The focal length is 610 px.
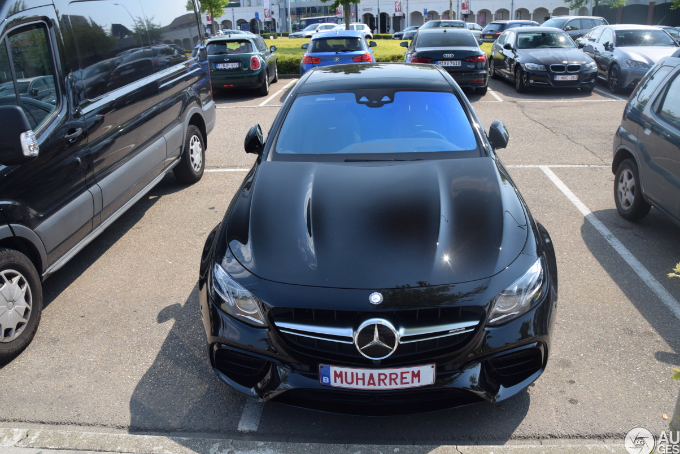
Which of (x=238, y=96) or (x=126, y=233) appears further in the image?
(x=238, y=96)

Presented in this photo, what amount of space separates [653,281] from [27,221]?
449 cm

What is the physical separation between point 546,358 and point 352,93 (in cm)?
251

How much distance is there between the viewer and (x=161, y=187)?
7343mm

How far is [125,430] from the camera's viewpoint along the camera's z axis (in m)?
3.14

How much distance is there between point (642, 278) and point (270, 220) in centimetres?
305

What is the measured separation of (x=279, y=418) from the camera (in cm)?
320

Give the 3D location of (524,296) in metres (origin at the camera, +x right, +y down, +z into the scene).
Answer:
(0.90, 0.34, 2.94)

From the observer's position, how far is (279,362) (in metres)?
2.88

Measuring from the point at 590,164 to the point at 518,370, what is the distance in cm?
564

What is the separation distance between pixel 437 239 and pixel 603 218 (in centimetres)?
351

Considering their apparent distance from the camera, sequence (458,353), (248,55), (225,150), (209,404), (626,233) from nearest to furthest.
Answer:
(458,353), (209,404), (626,233), (225,150), (248,55)

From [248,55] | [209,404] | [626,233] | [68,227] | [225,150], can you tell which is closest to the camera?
[209,404]

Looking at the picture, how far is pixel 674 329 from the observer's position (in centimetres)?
394

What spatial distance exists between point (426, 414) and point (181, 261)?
2765mm

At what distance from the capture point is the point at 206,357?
3.74 m

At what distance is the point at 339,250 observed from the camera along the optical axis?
10.1 feet

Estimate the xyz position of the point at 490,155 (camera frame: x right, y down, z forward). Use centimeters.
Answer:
(102, -48, 409)

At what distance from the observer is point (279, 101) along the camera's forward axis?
1325cm

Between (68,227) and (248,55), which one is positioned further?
(248,55)

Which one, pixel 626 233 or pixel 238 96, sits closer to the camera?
pixel 626 233

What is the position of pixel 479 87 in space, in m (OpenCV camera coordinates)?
(3.15, -3.14, 13.58)

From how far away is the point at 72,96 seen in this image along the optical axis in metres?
4.53
